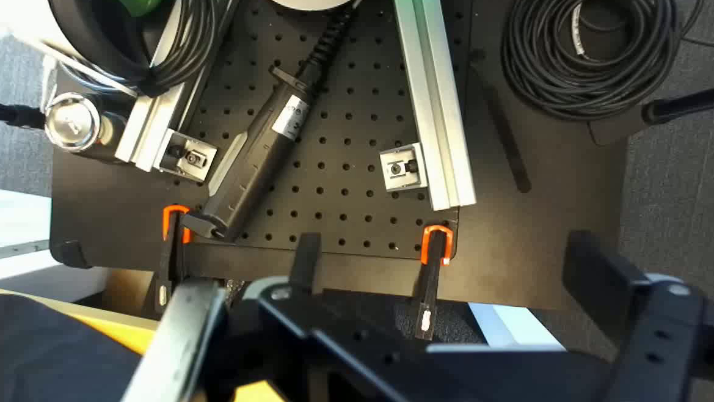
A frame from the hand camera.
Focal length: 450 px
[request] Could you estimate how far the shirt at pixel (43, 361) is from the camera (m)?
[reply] 0.512
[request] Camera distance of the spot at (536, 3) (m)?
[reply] 0.397
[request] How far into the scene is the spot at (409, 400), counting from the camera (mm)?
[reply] 72
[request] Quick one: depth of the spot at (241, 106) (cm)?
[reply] 45.6
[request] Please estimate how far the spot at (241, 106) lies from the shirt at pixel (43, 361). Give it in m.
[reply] 0.369
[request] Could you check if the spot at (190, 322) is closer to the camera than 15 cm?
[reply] yep
